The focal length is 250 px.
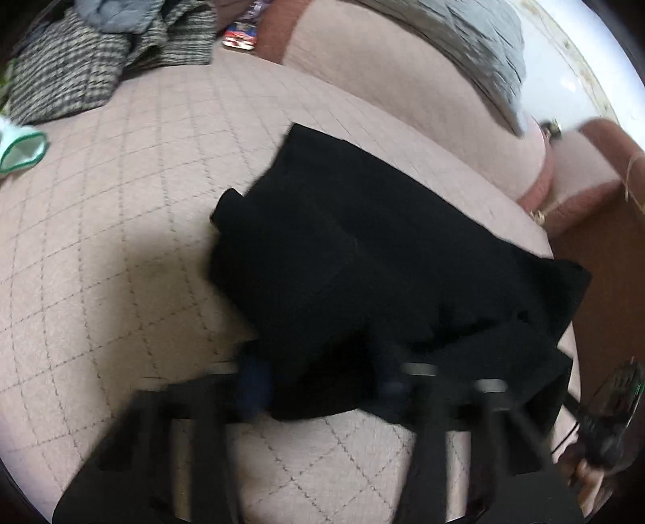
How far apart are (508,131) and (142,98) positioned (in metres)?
0.704

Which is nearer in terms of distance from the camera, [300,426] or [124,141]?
[300,426]

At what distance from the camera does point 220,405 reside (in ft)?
0.203

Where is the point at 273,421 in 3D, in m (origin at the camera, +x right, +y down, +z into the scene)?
(-0.024, 0.085, 0.111)

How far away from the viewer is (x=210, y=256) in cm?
14.5

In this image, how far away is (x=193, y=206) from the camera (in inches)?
6.18

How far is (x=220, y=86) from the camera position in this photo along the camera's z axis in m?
0.248

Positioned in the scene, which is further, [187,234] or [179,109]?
[179,109]

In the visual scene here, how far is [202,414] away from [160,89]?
35.3 centimetres

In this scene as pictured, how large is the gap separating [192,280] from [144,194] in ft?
0.270

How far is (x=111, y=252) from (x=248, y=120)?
0.190 m

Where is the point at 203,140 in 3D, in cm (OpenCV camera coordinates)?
(-10.7, -11.4, 19.1)

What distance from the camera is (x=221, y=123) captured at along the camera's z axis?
21.0 centimetres

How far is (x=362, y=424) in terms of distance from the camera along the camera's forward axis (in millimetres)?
128

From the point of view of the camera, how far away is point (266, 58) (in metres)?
0.359

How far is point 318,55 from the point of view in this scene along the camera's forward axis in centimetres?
39.6

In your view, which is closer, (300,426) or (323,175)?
(300,426)
